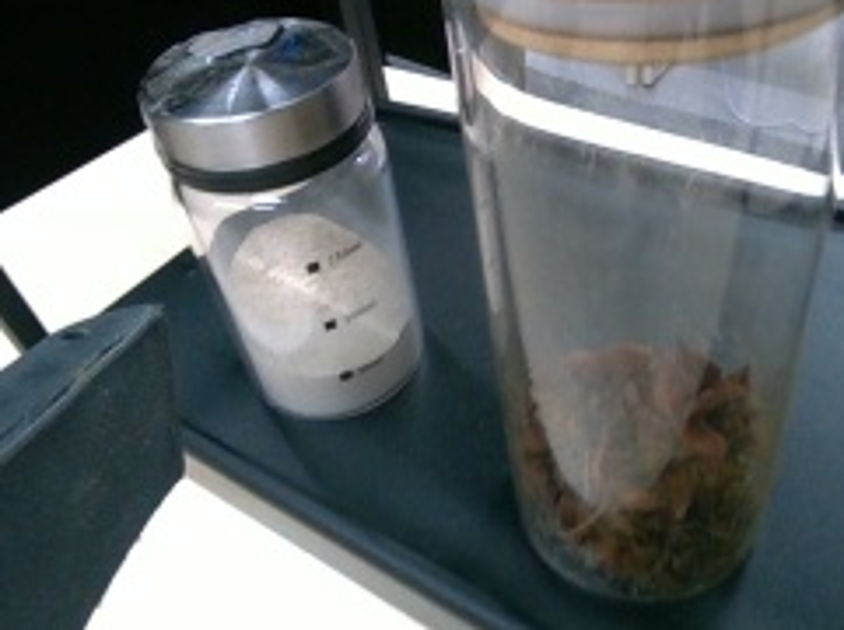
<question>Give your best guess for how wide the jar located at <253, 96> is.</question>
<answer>Width-wise, the jar located at <253, 96> comes in at 5.4 centimeters.</answer>
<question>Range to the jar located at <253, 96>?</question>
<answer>The jar located at <253, 96> is at a depth of 17.7 centimeters.</answer>
